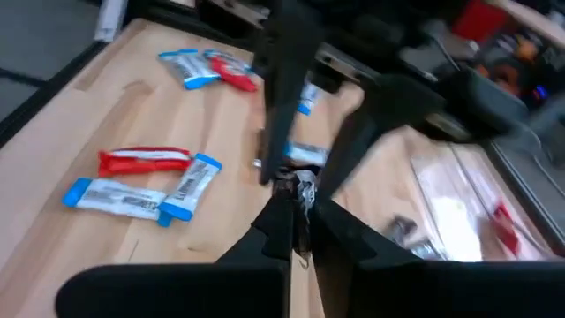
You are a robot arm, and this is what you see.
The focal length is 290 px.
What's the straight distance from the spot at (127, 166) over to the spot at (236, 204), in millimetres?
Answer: Straight line: 118 mm.
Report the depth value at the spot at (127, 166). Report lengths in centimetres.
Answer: Its depth is about 29 cm.
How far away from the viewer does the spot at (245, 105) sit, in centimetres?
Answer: Somewhere near 45 cm.
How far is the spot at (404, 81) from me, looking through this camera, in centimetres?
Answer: Roughly 14 cm from the viewpoint.
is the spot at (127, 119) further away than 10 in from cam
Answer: Yes.
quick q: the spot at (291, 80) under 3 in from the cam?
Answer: No.
